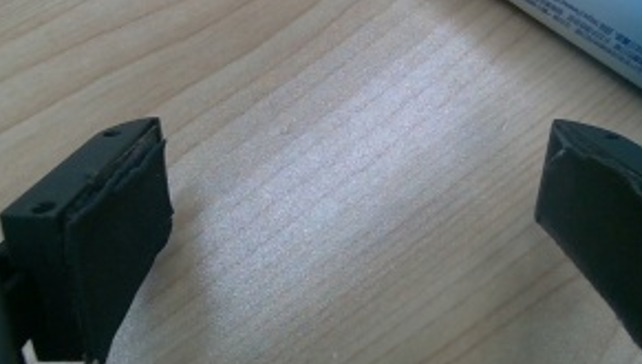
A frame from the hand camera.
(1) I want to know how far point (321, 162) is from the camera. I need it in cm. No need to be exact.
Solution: 12 cm.
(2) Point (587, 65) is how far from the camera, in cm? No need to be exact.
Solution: 13 cm.
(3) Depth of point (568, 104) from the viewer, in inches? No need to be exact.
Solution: 5 in.
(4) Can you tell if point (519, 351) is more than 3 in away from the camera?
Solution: Yes.
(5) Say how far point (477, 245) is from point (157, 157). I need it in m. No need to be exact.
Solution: 0.07 m.
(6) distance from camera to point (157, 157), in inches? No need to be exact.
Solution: 3 in.
